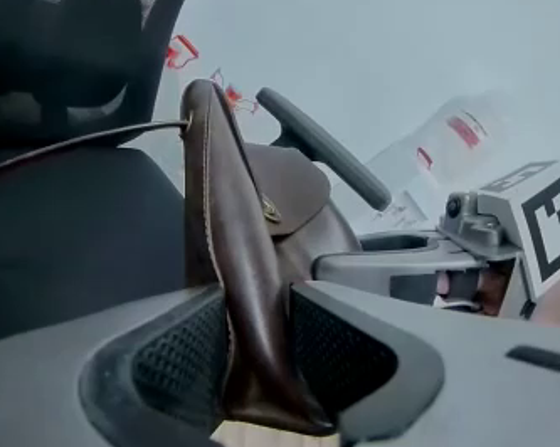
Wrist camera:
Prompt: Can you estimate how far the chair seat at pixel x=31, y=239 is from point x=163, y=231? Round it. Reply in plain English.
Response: Roughly 7 inches in a straight line.

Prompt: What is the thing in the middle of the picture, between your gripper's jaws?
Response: It is a brown leather bag with a flap and a strap.

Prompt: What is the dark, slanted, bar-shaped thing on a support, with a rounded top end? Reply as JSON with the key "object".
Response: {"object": "chair armrest"}

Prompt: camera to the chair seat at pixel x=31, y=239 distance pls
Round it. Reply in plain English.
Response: Around 9 inches.

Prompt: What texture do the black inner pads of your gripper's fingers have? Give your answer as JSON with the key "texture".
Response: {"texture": "a fine grid of small raised bumps"}

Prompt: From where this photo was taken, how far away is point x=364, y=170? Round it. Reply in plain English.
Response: 13 inches, roughly.

